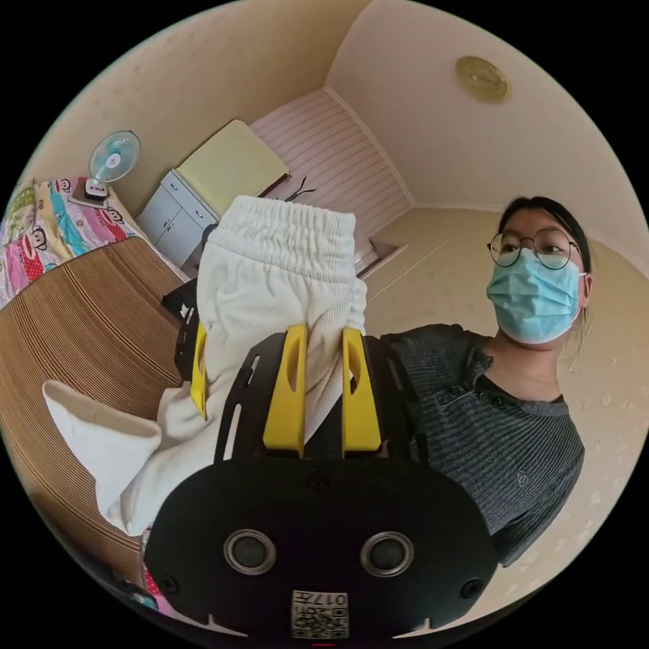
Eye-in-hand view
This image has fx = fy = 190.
The estimated depth of the point at (195, 255) from the camera is 2.0 meters.
